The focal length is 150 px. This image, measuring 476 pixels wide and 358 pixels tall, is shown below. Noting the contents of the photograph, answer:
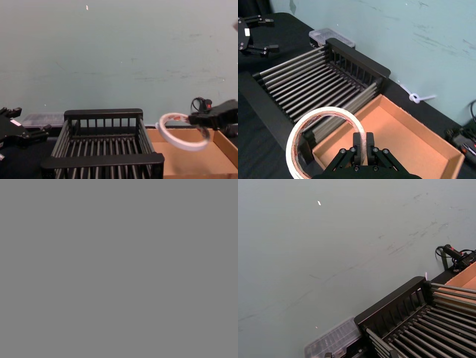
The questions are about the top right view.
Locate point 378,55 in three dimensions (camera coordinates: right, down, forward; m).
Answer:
(0.062, -0.112, 0.450)

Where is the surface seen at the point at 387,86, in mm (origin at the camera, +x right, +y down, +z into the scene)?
(88, -17, 438)

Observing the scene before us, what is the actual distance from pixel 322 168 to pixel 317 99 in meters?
0.162

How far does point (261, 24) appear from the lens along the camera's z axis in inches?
13.75

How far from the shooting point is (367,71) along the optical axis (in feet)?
1.197

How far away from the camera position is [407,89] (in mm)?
427

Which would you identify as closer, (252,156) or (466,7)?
(466,7)

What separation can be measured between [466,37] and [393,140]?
9.73 inches

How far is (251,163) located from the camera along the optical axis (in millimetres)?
266

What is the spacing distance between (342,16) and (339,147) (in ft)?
1.337

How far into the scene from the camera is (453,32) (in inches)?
11.07

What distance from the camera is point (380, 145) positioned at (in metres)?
0.310

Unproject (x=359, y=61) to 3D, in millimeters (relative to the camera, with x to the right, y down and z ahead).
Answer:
(4, -74, 363)

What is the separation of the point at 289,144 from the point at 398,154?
8.59 inches

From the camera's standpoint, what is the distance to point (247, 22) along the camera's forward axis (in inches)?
13.10

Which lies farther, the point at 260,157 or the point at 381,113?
the point at 381,113

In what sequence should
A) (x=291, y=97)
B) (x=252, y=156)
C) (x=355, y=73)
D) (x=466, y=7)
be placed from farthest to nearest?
(x=355, y=73) → (x=291, y=97) → (x=252, y=156) → (x=466, y=7)

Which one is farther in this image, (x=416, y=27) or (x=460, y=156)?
(x=416, y=27)

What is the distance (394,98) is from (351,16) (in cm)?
28.5

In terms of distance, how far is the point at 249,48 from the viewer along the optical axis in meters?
0.308

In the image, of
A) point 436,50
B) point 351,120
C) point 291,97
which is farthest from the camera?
point 291,97

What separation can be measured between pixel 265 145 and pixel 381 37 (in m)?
0.381

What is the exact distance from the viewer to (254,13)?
772 millimetres
